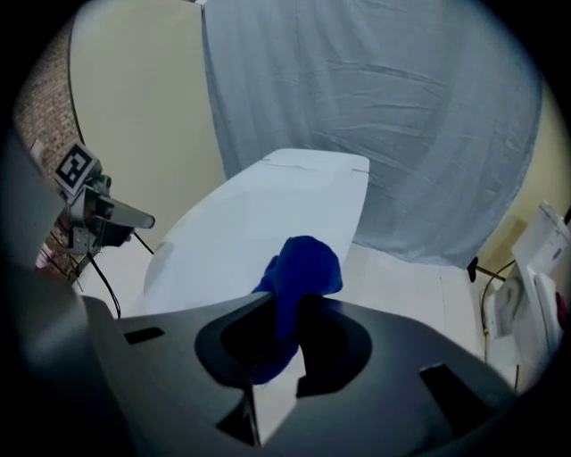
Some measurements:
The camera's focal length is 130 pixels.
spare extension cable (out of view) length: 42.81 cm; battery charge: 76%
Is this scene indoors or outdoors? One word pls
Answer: Indoors
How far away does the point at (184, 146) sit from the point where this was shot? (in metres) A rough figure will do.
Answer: approximately 0.68m
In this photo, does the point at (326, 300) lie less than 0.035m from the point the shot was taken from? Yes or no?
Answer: no
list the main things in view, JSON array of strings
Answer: ["gripper", "dark blue item", "white table", "grey-blue sheet", "device with a black and white square marker", "brick wall", "cables"]
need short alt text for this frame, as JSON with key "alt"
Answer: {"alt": "Wrist camera view of a gripper with a dark blue item between its fingers, over a white table"}
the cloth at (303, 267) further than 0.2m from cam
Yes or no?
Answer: no
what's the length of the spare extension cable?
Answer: 42.81 cm
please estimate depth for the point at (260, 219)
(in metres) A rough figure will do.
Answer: approximately 0.27m
